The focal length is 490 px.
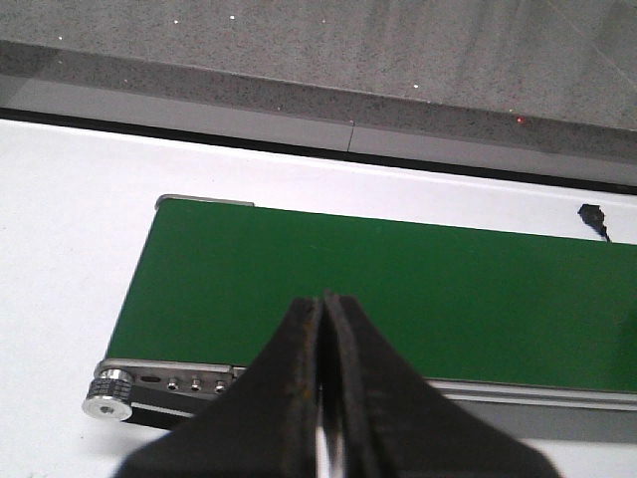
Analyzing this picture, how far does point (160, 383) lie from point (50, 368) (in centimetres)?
11.5

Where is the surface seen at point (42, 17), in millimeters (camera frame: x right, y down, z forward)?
(-316, -229, 563)

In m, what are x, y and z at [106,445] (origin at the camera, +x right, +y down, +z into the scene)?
(-0.143, 0.152, 0.333)

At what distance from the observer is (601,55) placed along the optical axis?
2.511 ft

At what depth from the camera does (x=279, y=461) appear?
0.171ft

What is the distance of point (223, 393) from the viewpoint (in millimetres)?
73

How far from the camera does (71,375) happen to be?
1.186 ft

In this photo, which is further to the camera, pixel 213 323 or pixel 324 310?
pixel 213 323

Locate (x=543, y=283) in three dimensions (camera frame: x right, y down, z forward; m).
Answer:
(0.183, 0.053, 0.403)

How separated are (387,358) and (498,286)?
0.340 m

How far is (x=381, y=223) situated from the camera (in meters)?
0.429

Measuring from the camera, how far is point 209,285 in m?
0.352

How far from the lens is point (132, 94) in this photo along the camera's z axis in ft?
1.824

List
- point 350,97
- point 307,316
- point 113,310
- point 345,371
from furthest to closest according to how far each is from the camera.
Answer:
1. point 350,97
2. point 113,310
3. point 307,316
4. point 345,371

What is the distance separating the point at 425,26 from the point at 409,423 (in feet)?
2.513

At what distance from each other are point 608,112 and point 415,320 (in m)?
0.433

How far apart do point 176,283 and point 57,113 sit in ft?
1.148

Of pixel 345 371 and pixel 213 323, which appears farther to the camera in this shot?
pixel 213 323

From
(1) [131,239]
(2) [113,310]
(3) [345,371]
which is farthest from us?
(1) [131,239]

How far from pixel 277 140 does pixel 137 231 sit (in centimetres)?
20.7

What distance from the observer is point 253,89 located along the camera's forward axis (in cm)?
54.6

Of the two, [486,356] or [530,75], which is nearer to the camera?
[486,356]

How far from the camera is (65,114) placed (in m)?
0.578
